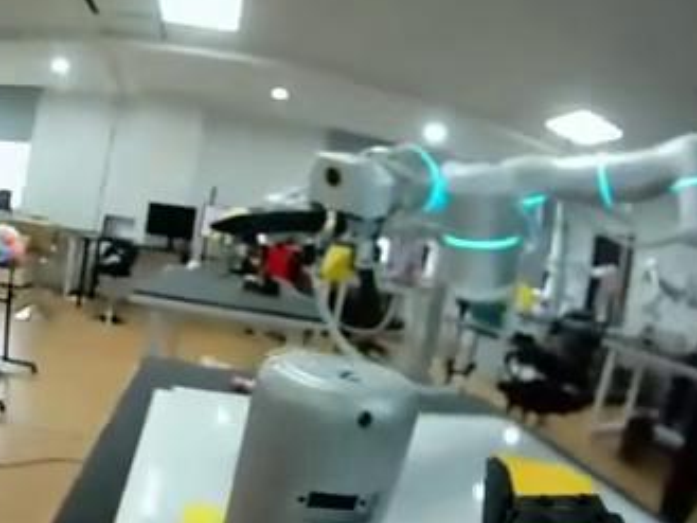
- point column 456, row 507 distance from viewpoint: 0.42 meters
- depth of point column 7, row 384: 1.84 meters
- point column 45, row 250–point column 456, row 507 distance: 2.47 meters
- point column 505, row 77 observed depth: 3.43 meters
